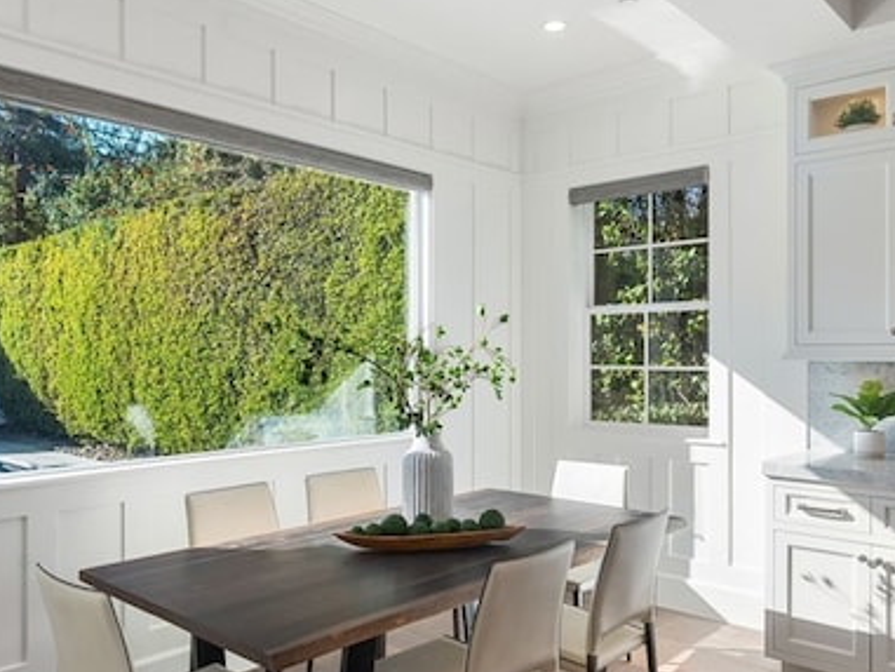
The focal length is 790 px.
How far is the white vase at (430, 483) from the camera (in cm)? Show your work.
Edge pixels: (436, 433), (436, 522)
Physical span ≈ 31.5 cm
Span in pixels = 522 - 433 = 89 px
Distance from the camera = focal length * physical span / span in pixels = 790 * 31.5 / 89 = 279.6 cm
